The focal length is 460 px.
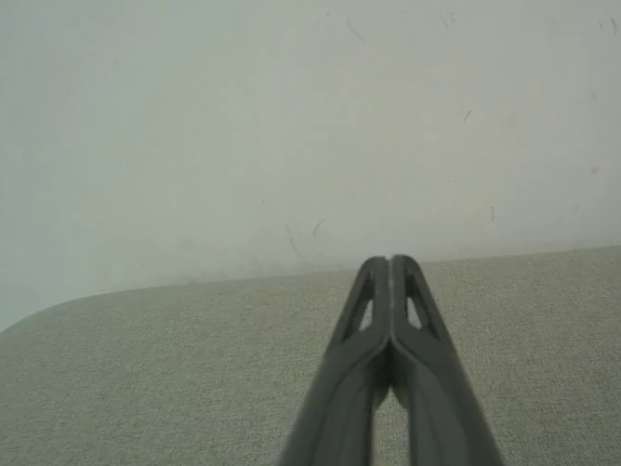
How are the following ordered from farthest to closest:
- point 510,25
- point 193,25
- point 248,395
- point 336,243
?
1. point 336,243
2. point 193,25
3. point 510,25
4. point 248,395

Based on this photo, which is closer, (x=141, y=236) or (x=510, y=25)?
(x=510, y=25)

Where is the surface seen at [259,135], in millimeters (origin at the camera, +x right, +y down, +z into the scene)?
(-57, -111, 536)

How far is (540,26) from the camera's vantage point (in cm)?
42.1

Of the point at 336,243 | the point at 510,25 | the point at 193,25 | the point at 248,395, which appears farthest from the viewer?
the point at 336,243

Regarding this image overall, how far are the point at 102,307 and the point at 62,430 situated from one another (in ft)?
0.59

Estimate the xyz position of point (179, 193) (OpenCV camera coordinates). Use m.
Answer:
(-0.155, -0.048, 0.593)

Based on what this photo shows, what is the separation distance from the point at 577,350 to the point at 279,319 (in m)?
0.25

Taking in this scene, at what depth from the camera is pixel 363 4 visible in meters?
0.44

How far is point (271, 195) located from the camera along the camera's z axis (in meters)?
0.57

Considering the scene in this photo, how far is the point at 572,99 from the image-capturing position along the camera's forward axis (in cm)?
45.1

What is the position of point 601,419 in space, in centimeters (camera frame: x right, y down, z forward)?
(16.3, 10.8, 23.5)

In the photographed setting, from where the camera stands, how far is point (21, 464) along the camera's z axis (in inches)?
13.11

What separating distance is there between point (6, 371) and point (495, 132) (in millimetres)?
522

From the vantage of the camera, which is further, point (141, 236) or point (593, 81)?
point (141, 236)

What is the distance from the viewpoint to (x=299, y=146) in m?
0.54

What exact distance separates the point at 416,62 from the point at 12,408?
0.46 metres

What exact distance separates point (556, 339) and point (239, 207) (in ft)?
1.32

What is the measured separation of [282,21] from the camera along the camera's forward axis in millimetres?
468

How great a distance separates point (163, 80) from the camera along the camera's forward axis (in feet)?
1.72

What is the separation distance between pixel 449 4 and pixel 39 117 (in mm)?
476

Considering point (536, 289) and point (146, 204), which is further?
point (146, 204)

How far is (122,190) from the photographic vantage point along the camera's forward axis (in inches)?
23.75
